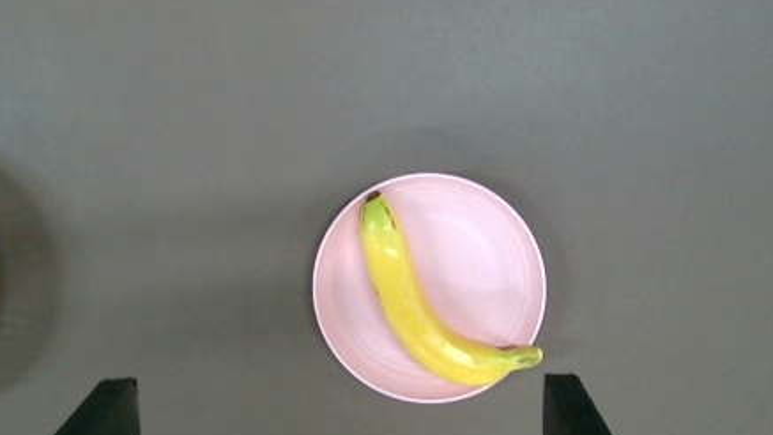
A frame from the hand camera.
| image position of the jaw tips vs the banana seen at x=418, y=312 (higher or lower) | lower |
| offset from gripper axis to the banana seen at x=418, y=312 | right 41 millimeters, then down 129 millimeters |
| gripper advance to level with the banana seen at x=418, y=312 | 388 millimeters |
